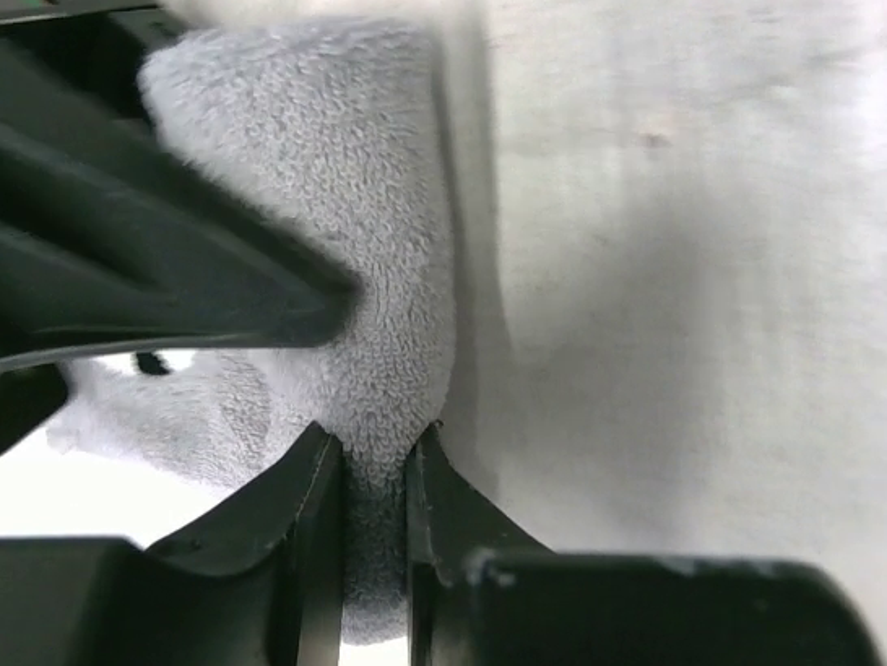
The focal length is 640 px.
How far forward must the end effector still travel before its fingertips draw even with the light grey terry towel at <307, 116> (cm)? approximately 2.6 cm
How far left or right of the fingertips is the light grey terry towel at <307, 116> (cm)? left 1.2 cm
